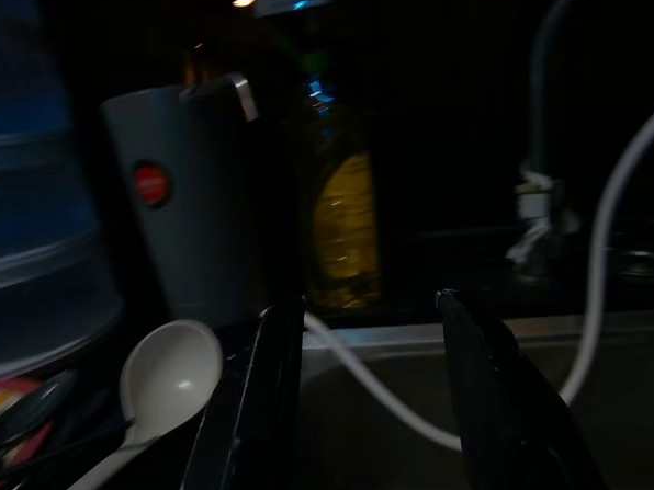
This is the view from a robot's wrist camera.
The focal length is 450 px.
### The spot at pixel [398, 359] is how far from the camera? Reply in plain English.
Close to 42.3 cm.

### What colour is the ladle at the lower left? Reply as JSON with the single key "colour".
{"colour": "white"}

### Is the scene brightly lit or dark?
The scene is dark, with very little light.

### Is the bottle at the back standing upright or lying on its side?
The bottle is standing upright.

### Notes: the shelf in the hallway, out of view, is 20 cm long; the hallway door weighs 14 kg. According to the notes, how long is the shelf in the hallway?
The shelf in the hallway is 20 cm long.

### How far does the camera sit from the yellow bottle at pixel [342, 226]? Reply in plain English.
Maybe 45.8 cm.

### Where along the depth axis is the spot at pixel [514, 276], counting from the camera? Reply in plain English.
The spot at pixel [514, 276] sits about 46.0 cm away.

